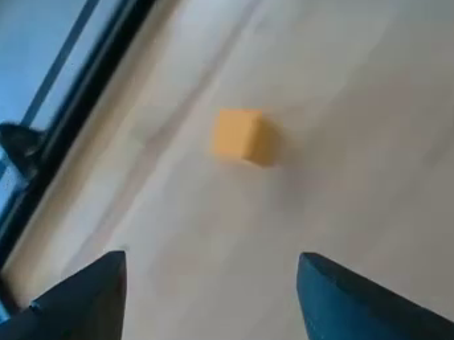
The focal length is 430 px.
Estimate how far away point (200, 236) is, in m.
0.302
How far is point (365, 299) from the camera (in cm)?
7.9
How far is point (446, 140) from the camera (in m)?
0.225
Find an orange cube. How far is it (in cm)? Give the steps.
Pixel: (242, 136)
Edge pixels: (212, 131), (279, 140)
Size in pixels = √((279 - 212)² + (140 - 131)²) = 68 px
True size ≈ 4.5 cm
Distance from the camera = focal length · true size / size in pixels = 430 · 4.5 / 68 = 28.5 cm
